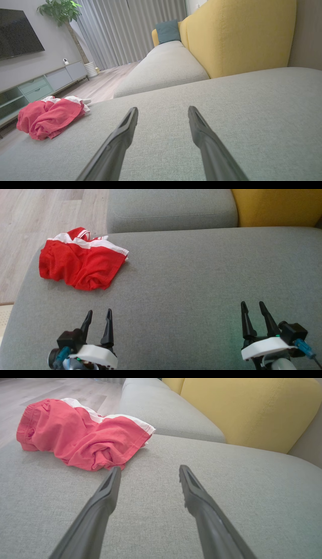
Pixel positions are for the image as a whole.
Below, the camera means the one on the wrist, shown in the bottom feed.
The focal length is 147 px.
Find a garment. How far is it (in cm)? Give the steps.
Pixel: (76, 433)
Endpoints: (21, 417), (136, 452)
Apparent span = sqrt((136 - 21)^2 + (452 - 417)^2) = 120 px
Real span ≈ 23.1 cm
Depth = focal length * real span / apparent span = 147 * 23.1 / 120 = 28.3 cm
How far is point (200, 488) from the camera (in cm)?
8.3
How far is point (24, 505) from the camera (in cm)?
20.3
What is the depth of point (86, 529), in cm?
6.0
